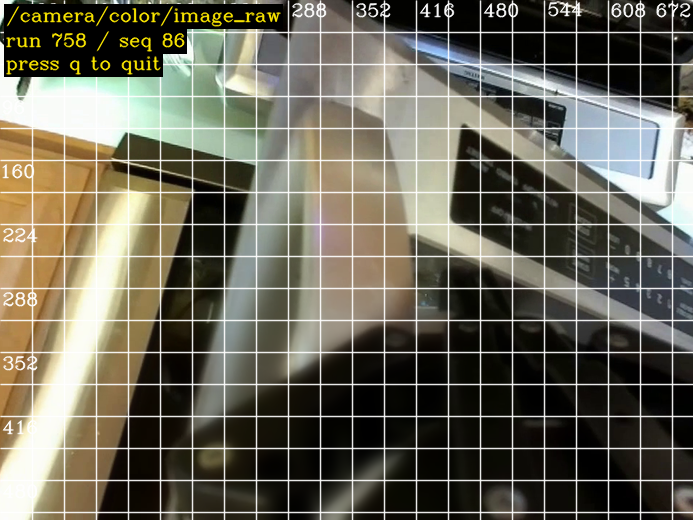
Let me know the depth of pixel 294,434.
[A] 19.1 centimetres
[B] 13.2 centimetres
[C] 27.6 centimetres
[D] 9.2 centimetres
D
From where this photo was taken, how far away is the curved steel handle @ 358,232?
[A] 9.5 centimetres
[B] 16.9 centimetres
B
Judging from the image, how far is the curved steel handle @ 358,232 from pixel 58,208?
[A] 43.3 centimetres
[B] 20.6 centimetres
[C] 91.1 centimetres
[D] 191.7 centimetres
A
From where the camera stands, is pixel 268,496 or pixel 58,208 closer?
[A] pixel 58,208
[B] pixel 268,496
B
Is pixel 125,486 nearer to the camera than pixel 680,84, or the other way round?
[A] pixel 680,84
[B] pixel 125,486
B
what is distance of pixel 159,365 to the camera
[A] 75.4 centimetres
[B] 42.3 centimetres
B
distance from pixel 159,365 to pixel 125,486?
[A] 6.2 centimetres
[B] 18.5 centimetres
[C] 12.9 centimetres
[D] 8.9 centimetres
D
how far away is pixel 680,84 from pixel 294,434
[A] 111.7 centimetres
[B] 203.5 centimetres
A
